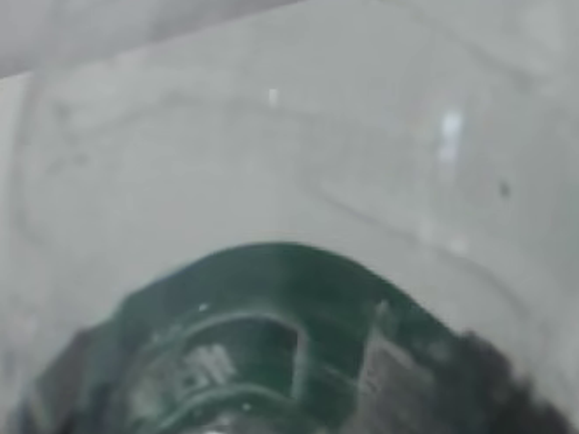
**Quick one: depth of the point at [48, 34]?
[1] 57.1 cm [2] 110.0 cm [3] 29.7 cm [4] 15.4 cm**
[3]

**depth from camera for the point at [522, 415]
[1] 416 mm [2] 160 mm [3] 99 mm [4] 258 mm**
[3]

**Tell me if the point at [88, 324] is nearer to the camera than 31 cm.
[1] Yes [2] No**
[1]

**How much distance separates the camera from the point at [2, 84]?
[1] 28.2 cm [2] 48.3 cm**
[1]

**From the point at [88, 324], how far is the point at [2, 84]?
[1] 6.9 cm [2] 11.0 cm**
[2]

